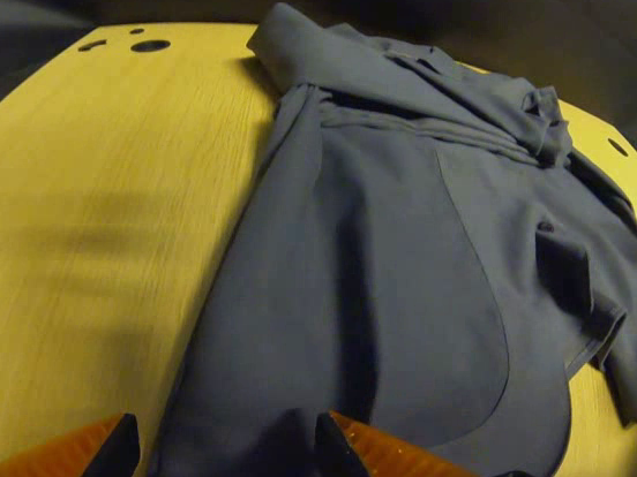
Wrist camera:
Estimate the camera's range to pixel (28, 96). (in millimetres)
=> 301 mm
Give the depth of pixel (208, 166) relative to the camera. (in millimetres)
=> 249 mm
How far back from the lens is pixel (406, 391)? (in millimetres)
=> 165 mm
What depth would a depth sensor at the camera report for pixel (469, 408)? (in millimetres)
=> 165 mm
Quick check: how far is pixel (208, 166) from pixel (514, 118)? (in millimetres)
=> 334 mm
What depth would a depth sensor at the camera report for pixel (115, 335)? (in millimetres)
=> 154 mm
